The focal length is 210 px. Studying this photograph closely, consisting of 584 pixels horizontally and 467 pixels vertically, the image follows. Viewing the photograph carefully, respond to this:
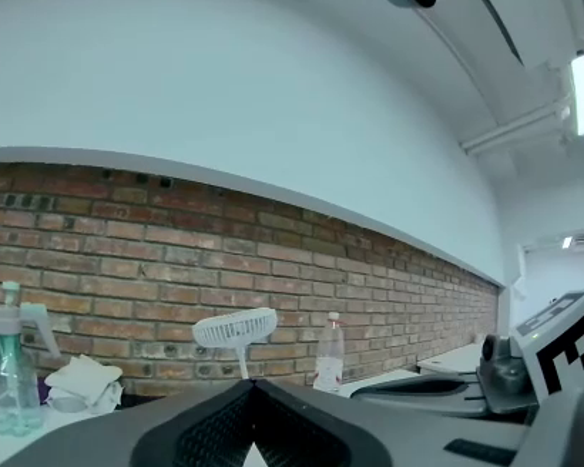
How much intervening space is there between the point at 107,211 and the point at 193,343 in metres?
0.483

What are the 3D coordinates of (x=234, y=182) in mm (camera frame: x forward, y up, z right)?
(644, 158, -171)

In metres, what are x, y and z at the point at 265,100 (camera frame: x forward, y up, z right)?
(0.708, 0.462, -0.076)

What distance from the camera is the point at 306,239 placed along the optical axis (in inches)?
33.59

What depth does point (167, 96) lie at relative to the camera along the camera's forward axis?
1.758 ft

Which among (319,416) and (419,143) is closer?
(319,416)

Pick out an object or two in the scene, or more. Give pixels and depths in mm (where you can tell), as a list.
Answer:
- green spray bottle (7, 379)
- white fan (237, 329): 290 mm
- white cloth (84, 379): 289 mm

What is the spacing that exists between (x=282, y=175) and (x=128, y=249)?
510mm

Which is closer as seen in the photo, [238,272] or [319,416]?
[319,416]

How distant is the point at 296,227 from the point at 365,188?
12.26 inches

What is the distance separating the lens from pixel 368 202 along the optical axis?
854mm

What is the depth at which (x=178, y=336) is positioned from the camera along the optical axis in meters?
0.517

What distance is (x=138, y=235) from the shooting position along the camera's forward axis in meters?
0.538

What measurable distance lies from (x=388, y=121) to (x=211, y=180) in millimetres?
1008

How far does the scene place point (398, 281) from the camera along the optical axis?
3.674ft

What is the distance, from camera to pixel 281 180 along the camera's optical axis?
0.661 m

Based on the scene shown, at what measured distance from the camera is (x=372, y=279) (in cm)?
100.6

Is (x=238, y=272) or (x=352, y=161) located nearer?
(x=238, y=272)
